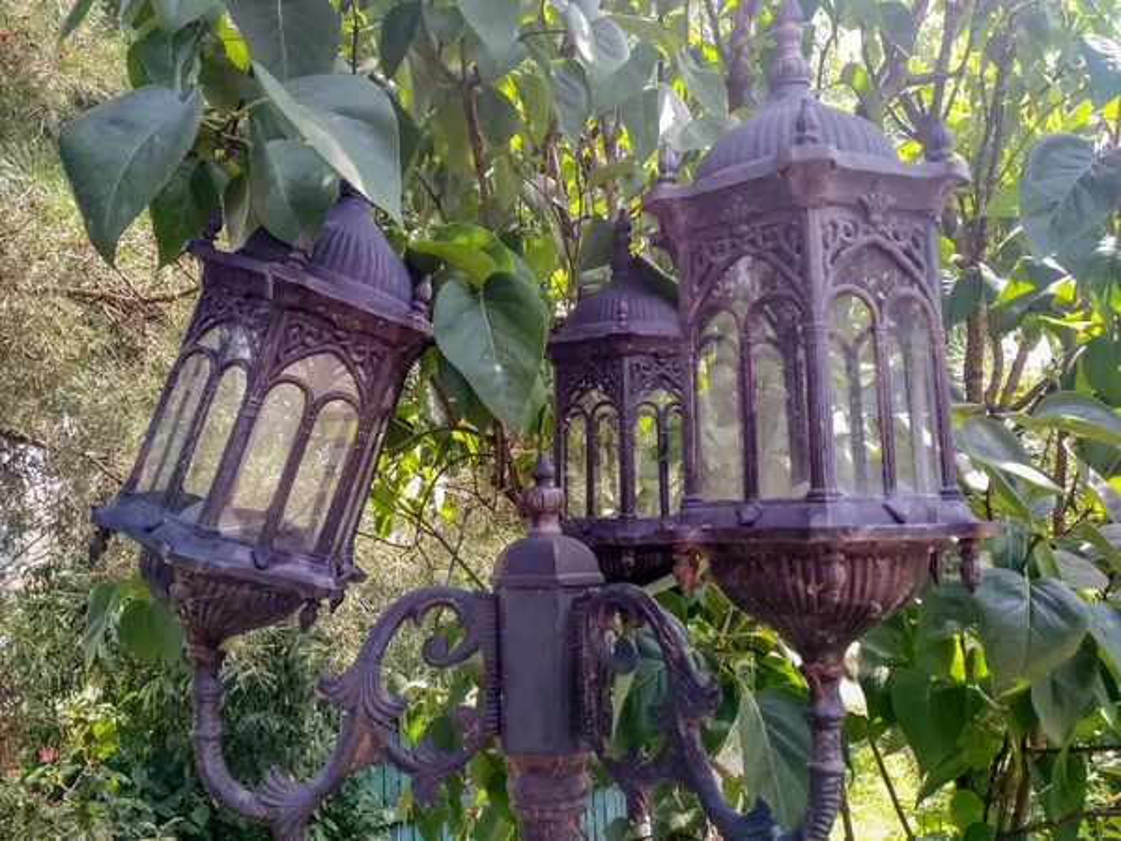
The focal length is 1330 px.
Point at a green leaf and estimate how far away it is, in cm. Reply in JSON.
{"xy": [126, 157], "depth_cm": 79.2}
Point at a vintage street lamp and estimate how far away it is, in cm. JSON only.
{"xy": [273, 427], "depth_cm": 97.4}
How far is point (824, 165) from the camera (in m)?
0.833
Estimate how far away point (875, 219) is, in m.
0.867
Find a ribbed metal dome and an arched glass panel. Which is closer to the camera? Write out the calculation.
Ribbed metal dome: pixel (344, 249), depth: about 97.9 cm
Arched glass panel: pixel (854, 399), depth: about 89.0 cm
Depths: 89.0 < 97.9
Closer: arched glass panel
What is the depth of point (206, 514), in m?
0.938
